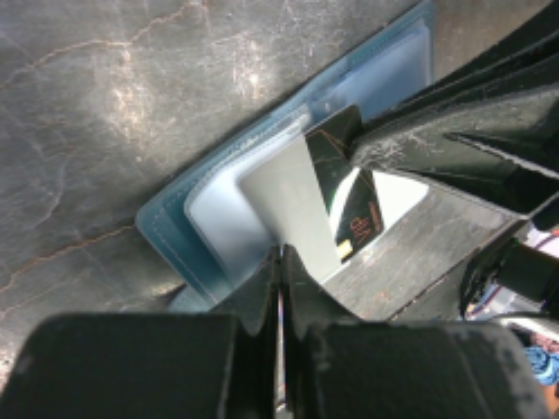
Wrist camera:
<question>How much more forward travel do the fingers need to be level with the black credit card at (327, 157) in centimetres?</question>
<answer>2.5</answer>
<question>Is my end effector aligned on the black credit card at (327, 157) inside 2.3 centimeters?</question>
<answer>No</answer>
